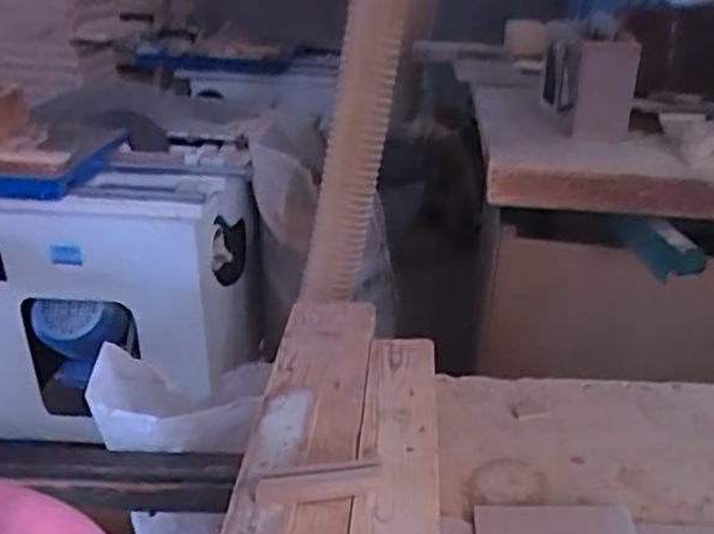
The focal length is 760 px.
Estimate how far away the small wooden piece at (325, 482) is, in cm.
65.0
